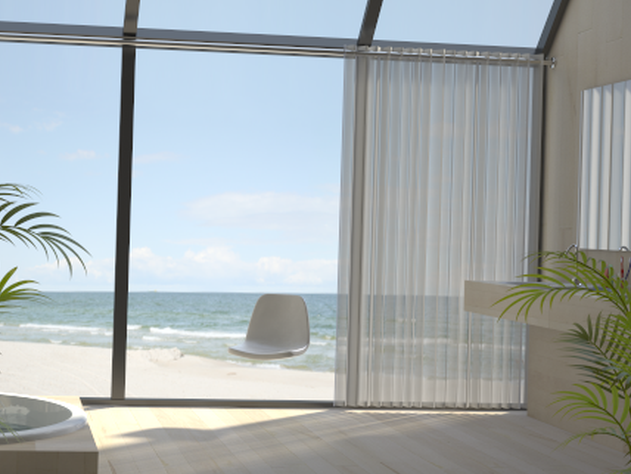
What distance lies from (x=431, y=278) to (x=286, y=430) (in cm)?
144

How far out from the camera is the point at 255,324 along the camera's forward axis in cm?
728

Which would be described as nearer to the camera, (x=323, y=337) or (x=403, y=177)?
(x=403, y=177)

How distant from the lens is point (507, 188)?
7806 millimetres

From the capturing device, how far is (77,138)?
57.1ft

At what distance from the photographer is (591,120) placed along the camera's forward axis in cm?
724

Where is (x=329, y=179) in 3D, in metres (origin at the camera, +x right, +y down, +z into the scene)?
(0.18, -0.78, 17.84)

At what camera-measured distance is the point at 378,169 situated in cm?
764

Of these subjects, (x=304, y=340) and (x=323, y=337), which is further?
(x=323, y=337)

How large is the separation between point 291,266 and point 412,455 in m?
11.7

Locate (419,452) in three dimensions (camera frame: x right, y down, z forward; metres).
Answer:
(0.49, 1.02, 6.28)

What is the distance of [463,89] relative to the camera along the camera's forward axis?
7686mm

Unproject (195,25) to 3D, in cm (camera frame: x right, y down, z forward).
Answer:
(-164, -288, 1769)

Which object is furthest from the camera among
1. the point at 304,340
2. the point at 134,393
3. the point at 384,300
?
the point at 134,393

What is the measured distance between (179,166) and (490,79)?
10330mm

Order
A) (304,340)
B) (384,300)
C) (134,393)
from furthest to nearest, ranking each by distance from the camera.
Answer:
(134,393), (384,300), (304,340)

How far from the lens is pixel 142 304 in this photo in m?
17.6

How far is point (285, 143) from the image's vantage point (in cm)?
1783

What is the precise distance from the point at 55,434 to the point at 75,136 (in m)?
12.3

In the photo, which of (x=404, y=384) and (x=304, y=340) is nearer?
(x=304, y=340)

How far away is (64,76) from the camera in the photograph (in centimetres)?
1735

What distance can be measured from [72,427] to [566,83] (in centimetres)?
362

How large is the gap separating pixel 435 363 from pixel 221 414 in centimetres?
130
